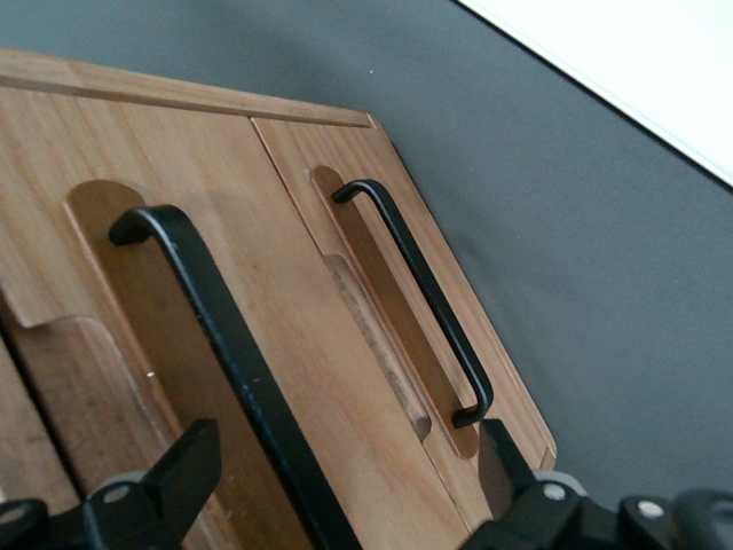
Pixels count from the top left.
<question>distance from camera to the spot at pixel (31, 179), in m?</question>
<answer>About 0.149 meters from the camera.</answer>
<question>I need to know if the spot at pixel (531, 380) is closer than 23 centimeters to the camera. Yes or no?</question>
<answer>no</answer>
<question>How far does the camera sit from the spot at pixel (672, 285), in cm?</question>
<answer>Maybe 31.5 centimeters.</answer>
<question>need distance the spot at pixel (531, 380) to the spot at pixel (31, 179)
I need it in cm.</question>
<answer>~37.3 centimeters</answer>
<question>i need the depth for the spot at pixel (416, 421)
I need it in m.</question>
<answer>That's 0.251 meters.</answer>
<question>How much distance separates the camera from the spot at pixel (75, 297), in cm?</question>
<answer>That's 14.3 centimeters.</answer>
